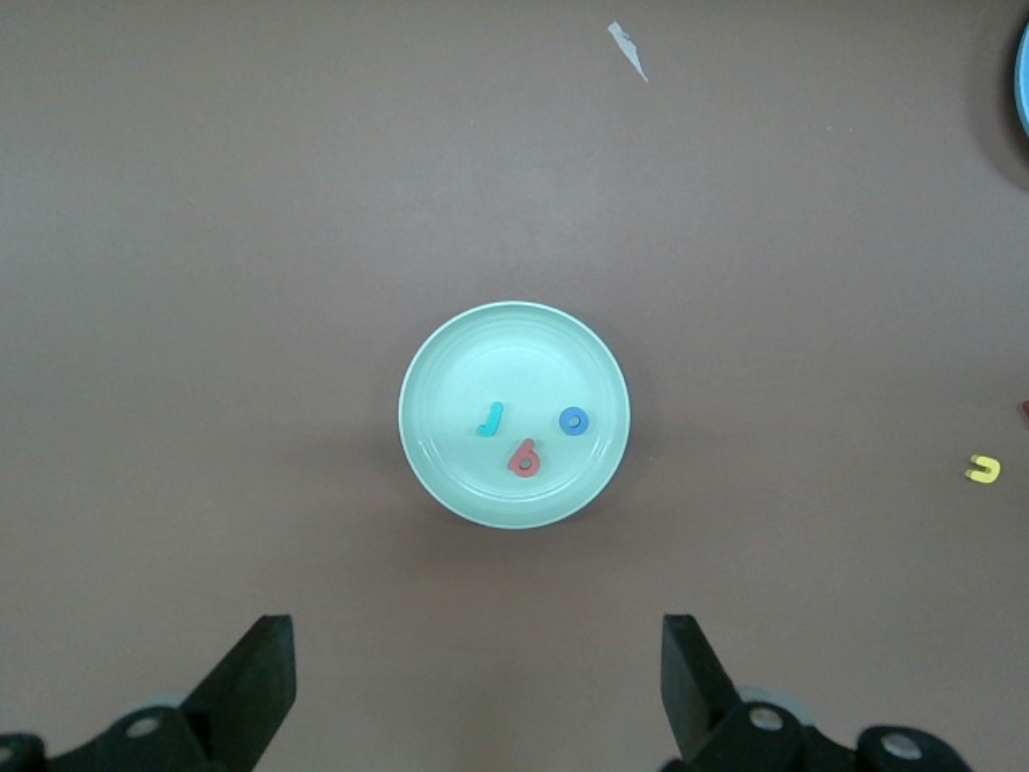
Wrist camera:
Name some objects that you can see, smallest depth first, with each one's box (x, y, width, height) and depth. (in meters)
1. mint green plate: [399, 301, 231, 228]; 0.554 m
2. red plastic piece: [508, 439, 32, 39]; 0.559 m

